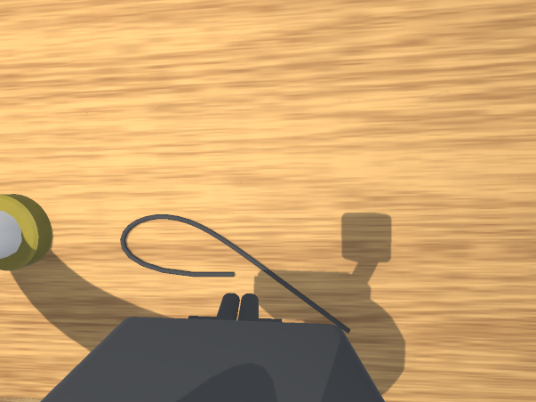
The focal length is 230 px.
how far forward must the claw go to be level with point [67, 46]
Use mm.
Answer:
124 mm.
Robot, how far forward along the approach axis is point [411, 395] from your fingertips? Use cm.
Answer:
11.1 cm.
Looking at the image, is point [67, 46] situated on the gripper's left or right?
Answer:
Left.
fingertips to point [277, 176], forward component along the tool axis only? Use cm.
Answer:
11.6 cm.
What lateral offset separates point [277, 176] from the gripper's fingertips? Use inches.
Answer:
Right: 1.3 in.
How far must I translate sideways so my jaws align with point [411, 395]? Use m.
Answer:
Right: 0.194 m.
